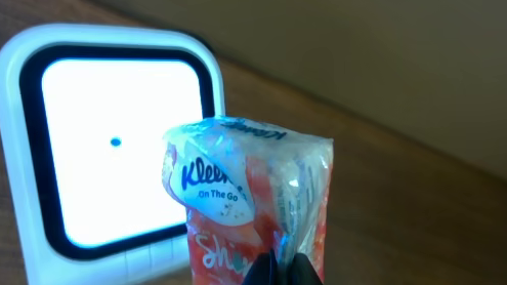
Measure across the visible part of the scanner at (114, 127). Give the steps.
Physical span ≈ 11.0 cm
Edges: (95, 25), (143, 281)
Span in pixels = √((143 - 95)² + (281 - 25)²) = 260 px
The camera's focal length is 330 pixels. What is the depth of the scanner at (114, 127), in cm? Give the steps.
Distance from the camera = focal length · physical span / span in pixels = 330 · 11.0 / 260 = 14.0 cm
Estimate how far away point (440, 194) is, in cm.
39.4
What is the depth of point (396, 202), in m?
0.35
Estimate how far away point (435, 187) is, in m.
0.39
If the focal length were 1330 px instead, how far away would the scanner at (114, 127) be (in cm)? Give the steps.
Distance from the camera = focal length · physical span / span in pixels = 1330 · 11.0 / 260 = 56.3 cm
